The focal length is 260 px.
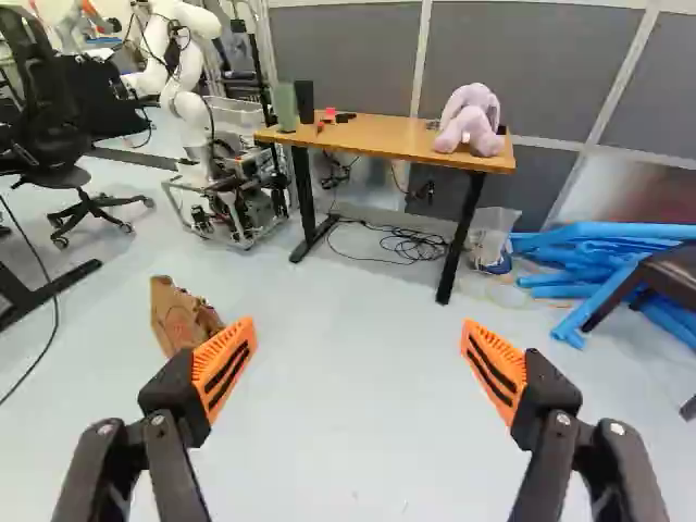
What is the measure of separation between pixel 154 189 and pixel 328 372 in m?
2.44

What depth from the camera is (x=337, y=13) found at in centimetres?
123.3

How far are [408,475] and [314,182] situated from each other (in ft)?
5.13

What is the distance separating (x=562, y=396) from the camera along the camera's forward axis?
0.383 ft

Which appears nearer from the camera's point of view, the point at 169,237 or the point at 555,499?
the point at 555,499

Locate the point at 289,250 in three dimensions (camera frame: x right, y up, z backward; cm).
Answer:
(-43.5, 13.4, -165.5)

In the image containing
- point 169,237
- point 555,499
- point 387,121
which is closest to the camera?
point 555,499

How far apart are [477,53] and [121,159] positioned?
12.322 ft

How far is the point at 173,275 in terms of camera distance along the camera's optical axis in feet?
4.81

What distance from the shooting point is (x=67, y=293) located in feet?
4.45

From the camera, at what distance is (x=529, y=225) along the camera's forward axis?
152.3 centimetres

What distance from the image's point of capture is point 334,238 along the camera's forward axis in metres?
1.75

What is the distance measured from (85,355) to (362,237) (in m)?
1.50

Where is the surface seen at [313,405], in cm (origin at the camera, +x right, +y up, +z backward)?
(-16.3, -48.8, -95.1)

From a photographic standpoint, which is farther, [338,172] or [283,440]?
[338,172]

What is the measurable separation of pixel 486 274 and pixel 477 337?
148.1 cm

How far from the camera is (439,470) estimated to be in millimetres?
802

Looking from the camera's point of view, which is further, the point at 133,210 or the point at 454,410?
the point at 133,210

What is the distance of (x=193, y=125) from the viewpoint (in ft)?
4.00

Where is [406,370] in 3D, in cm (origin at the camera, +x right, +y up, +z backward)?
(19.5, -40.1, -106.0)

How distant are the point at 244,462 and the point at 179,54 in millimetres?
1634

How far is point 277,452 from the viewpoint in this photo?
835mm

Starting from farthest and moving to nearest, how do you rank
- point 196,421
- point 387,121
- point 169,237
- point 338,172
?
point 169,237
point 338,172
point 387,121
point 196,421
